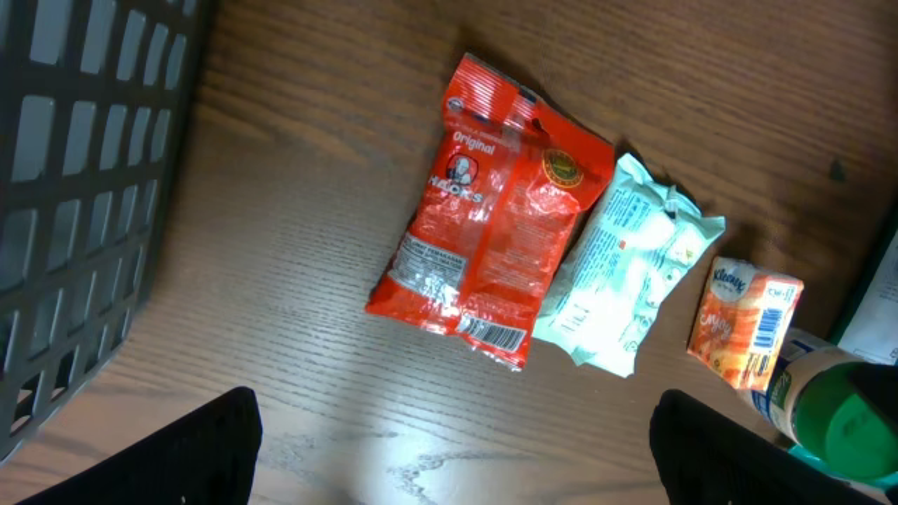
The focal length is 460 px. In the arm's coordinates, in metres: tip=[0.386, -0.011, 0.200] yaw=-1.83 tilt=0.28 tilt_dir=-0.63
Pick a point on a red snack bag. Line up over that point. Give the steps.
Red snack bag: at (522, 170)
Spot straight below the gripper: (419, 252)
Error right in the image ≈ 0.059 m
Error up in the image ≈ 0.048 m
Image right, in the arm's axes = (cos(yaw), sin(yaw)) = (cos(-1.83), sin(-1.83)) = (-0.256, -0.967)
Image up, in the arm's axes = (-sin(yaw), cos(yaw)) = (0.967, -0.256)
Move = error right * image right + error up * image up = 0.059 * (-0.256, -0.967) + 0.048 * (0.967, -0.256) = (0.031, -0.069) m
New position = tip + move = (0.386, -0.011) + (0.031, -0.069) = (0.417, -0.080) m
Length of the move = sqrt(0.031^2 + (-0.069)^2) = 0.076 m
Lined up before moving (within 0.02 m)? 0.076 >= 0.02, so no
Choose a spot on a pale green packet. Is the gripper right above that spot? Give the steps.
Pale green packet: at (647, 239)
Spot straight below the gripper: (419, 252)
Error right in the image ≈ 0.142 m
Error up in the image ≈ 0.007 m
Image right, in the arm's axes = (cos(yaw), sin(yaw)) = (cos(-1.83), sin(-1.83)) = (-0.256, -0.967)
Image up, in the arm's axes = (-sin(yaw), cos(yaw)) = (0.967, -0.256)
Move = error right * image right + error up * image up = 0.142 * (-0.256, -0.967) + 0.007 * (0.967, -0.256) = (-0.030, -0.139) m
New position = tip + move = (0.386, -0.011) + (-0.030, -0.139) = (0.356, -0.150) m
Length of the move = sqrt((-0.030)^2 + (-0.139)^2) = 0.142 m
Lined up (within 0.02 m)? 0.142 >= 0.02, so no
